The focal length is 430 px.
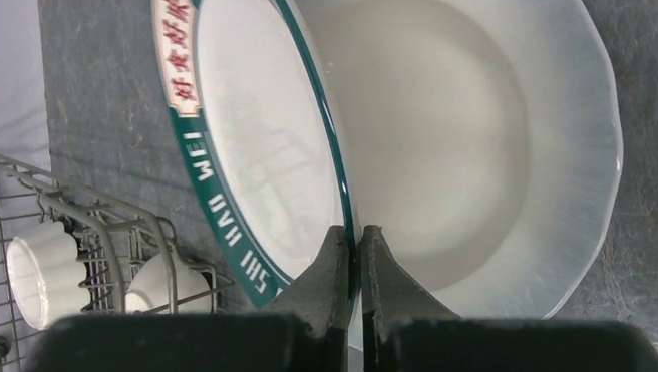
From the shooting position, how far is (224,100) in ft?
0.732

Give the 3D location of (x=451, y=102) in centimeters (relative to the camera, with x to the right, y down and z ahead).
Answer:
(5.3, -3.6, 18.2)

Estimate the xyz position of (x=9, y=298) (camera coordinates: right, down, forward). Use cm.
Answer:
(-43.6, 15.4, 62.6)

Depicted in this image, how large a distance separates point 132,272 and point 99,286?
0.098 m

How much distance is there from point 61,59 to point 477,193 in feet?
1.768

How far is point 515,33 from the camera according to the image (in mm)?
156

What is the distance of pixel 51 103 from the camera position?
574 mm

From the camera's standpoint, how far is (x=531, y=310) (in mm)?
163

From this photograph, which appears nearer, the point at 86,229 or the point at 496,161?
the point at 496,161

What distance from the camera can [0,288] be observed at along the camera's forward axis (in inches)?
24.38

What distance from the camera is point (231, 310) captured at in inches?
14.64

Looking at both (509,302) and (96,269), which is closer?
(509,302)

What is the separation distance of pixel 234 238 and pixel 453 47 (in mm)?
145

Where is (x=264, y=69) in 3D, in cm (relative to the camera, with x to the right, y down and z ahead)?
(-2.8, -5.1, 19.3)

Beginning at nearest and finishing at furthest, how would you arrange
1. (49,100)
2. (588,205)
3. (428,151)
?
(588,205)
(428,151)
(49,100)

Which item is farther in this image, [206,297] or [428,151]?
[206,297]

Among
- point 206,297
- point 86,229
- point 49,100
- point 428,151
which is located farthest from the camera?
point 49,100

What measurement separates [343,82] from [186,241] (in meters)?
0.249

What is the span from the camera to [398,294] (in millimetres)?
86

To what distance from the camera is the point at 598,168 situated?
142 mm

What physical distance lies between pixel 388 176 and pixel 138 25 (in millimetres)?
313

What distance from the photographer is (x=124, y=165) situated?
464 mm

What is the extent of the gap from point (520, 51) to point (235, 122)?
13.8 centimetres
